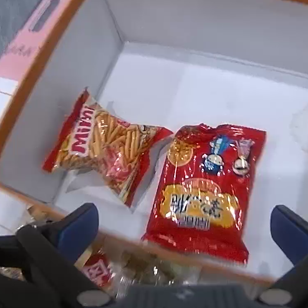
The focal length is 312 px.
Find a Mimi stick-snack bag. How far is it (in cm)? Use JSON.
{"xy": [108, 146], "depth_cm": 25.7}
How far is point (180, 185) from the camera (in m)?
0.259
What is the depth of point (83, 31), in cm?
27.6
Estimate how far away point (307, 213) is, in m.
0.261
